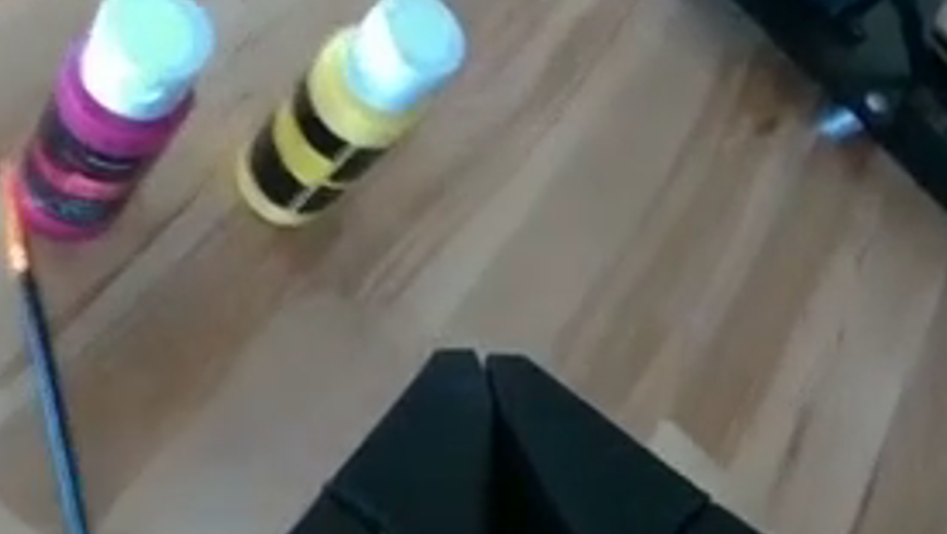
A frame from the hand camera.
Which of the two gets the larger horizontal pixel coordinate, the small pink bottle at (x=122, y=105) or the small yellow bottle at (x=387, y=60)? the small yellow bottle
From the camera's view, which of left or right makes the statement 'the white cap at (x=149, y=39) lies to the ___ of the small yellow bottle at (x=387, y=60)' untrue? right
